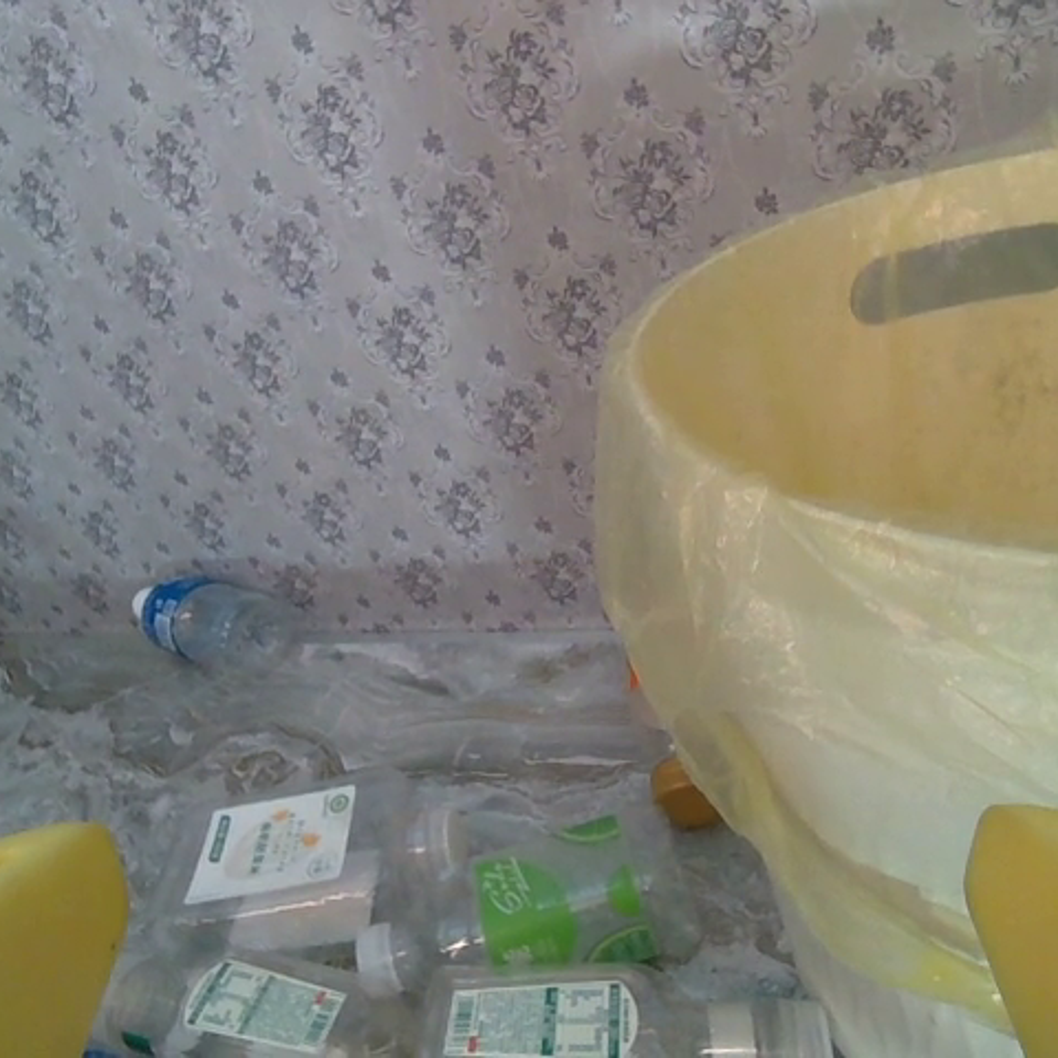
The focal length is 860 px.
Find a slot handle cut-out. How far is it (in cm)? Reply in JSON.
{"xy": [1010, 263], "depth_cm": 34.4}
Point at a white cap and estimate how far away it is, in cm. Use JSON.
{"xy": [380, 975], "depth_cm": 39.5}
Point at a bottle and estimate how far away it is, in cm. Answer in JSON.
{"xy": [589, 1012], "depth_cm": 33.9}
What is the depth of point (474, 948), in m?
0.386
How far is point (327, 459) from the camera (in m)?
0.630
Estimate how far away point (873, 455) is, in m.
0.381
